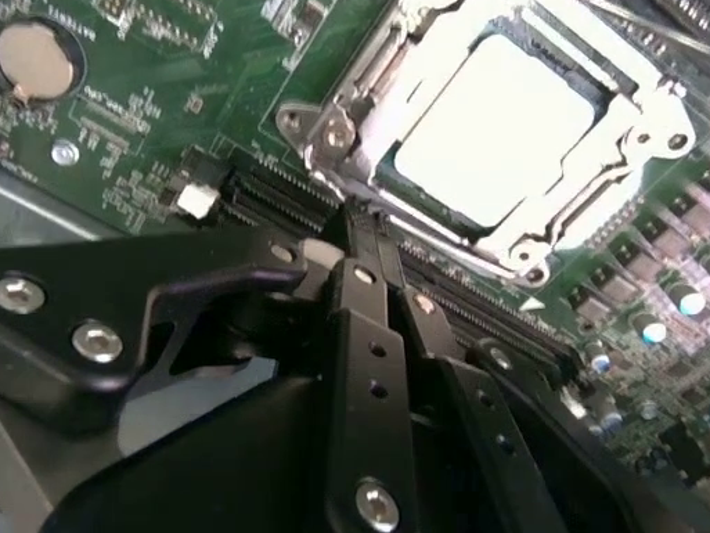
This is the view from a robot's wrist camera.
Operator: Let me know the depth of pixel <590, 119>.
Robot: 0.149 m
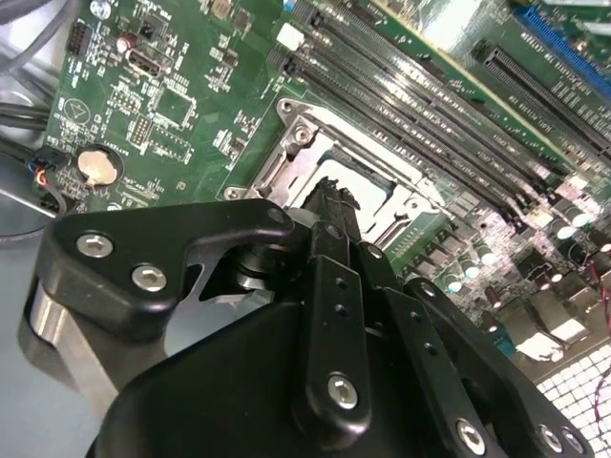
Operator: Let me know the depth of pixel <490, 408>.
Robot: 0.089 m
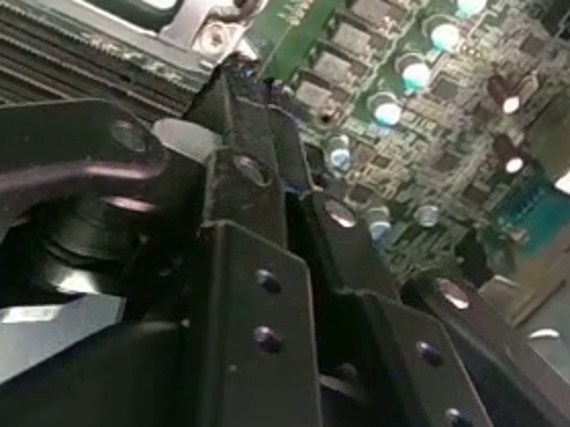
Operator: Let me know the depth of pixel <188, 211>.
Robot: 0.113 m
